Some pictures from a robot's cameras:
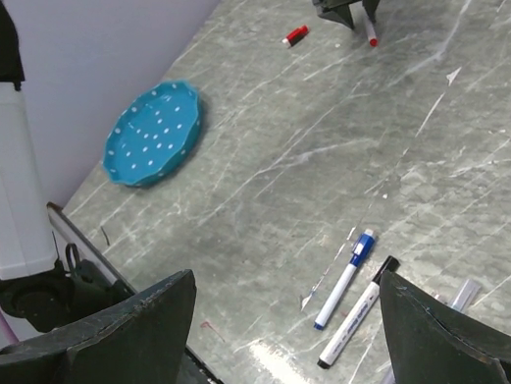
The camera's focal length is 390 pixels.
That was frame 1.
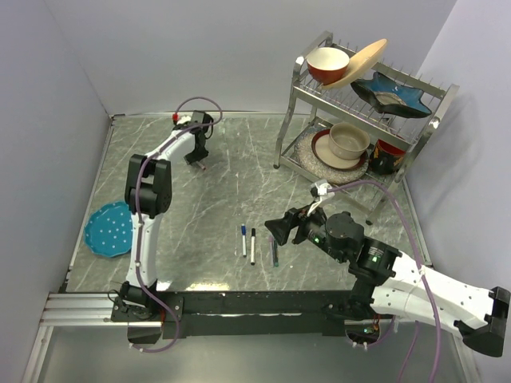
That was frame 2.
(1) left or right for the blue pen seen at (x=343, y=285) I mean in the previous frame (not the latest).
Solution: Right
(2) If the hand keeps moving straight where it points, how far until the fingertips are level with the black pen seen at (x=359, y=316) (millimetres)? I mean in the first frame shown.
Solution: 90 millimetres
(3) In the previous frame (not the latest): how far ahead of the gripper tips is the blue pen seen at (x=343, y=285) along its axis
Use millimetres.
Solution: 122 millimetres
